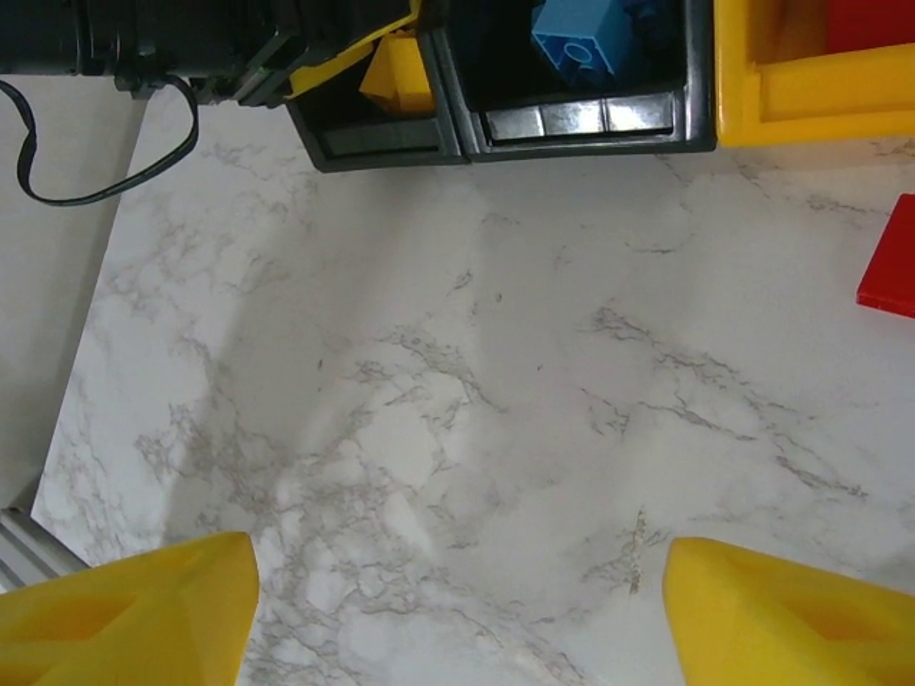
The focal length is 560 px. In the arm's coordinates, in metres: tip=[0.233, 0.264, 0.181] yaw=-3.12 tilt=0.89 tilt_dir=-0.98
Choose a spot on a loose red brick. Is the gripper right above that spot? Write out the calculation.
Loose red brick: at (889, 257)
Going straight down, the gripper lands at: (693, 533)
Error right in the picture ≈ 0.079 m
Error up in the picture ≈ 0.092 m
Picture right, in the arm's axes = (cos(yaw), sin(yaw)) = (cos(-3.12), sin(-3.12)) = (-1.000, -0.022)
Picture up, in the arm's axes = (-sin(yaw), cos(yaw)) = (0.022, -1.000)
Move = error right * picture right + error up * picture up = 0.079 * (-1.000, -0.022) + 0.092 * (0.022, -1.000) = (-0.077, -0.094) m
Target = tip + move = (0.233, 0.264) + (-0.077, -0.094) = (0.156, 0.170) m
Distance to move = sqrt((-0.077)^2 + (-0.094)^2) = 0.122 m
Lined up (within 0.02 m)? 0.122 >= 0.02, so no
